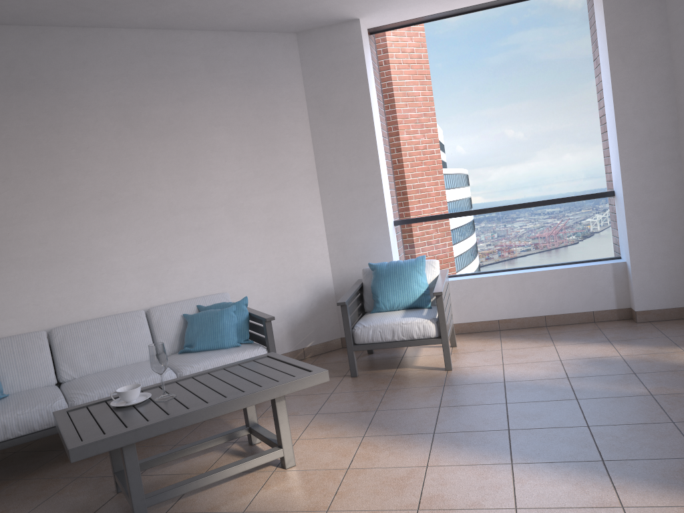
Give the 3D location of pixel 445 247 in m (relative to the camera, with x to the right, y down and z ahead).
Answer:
(0.97, -0.08, 5.56)

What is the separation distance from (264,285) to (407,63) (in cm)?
426

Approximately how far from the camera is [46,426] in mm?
3548

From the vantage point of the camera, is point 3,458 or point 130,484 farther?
point 3,458

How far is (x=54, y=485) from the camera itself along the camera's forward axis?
131 inches

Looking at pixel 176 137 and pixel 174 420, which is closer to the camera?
pixel 174 420

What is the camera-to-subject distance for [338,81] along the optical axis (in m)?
5.27

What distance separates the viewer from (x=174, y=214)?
4.75 m

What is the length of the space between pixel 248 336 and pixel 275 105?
2082 mm

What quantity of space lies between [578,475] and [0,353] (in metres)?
3.57

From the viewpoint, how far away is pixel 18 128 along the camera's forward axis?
419 centimetres

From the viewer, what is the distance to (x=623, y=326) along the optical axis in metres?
4.86

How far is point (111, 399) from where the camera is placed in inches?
125

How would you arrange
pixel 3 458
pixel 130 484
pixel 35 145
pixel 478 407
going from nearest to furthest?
pixel 130 484 < pixel 478 407 < pixel 3 458 < pixel 35 145

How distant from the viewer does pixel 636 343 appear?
4.35m

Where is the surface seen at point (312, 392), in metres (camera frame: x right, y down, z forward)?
(-0.22, 0.99, 4.33)

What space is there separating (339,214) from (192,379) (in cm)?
248

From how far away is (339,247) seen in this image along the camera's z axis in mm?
5444

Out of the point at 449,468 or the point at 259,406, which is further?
the point at 259,406

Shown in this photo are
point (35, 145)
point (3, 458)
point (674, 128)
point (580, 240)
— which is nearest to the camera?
point (3, 458)

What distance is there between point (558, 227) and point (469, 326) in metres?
1.19

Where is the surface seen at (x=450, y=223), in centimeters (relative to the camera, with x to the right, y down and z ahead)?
(101, -31, 552)

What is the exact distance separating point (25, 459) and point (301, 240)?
8.82 feet
